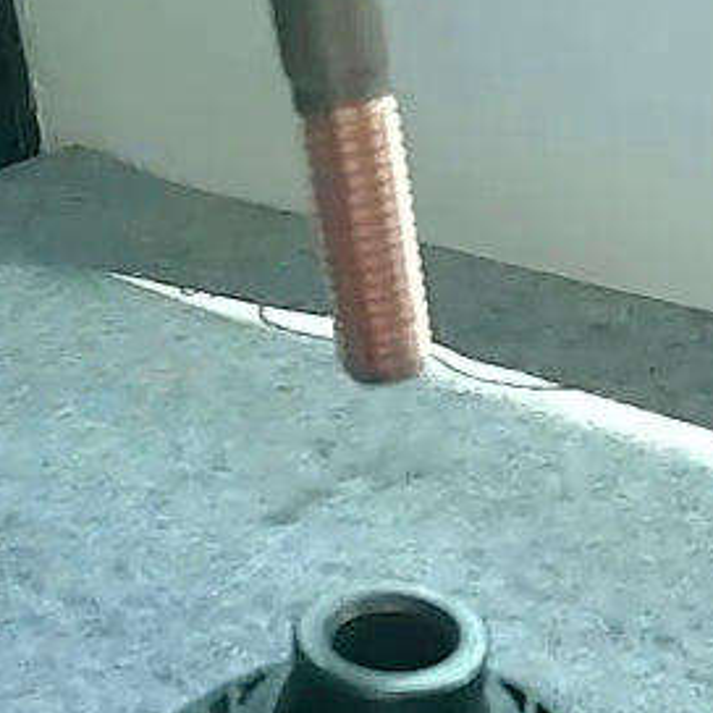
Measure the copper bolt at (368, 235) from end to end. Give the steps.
Actual size ≈ 2.5 cm
Edge pixels: (349, 106), (391, 381)
Size in the image = √((391 - 349)² + (381 - 106)²) = 278 px
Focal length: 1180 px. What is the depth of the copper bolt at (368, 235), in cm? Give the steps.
Distance = focal length × actual size / size in the image = 1180 × 2.5 / 278 = 10.6 cm
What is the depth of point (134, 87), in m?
0.703
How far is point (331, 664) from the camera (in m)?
0.110
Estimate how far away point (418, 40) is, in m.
0.560
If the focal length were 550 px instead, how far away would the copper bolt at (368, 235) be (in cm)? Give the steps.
Distance = focal length × actual size / size in the image = 550 × 2.5 / 278 = 4.9 cm
